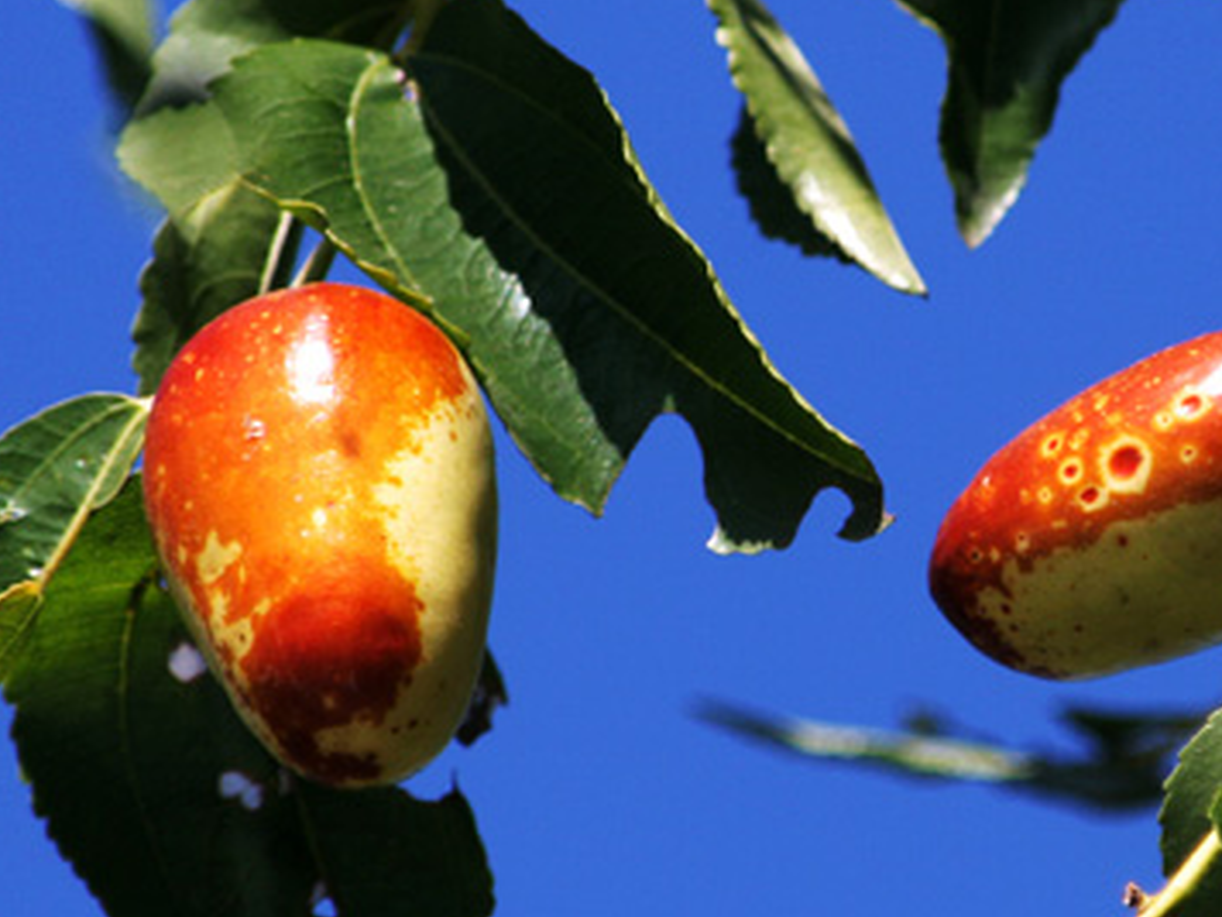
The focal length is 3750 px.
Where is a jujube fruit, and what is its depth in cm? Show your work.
Location: (327, 523)
Edge pixels: (286, 290), (372, 781)
Apparent size = √((372 − 286)² + (781 − 290)²) = 498 px
Real size ≈ 2.7 cm
Distance from the camera = focal length × real size / apparent size = 3750 × 2.7 / 498 = 20.3 cm
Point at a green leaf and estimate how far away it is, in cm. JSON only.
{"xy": [266, 891], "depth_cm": 23.2}
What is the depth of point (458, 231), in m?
0.219
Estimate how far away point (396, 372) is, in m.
0.208
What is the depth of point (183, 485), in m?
0.208
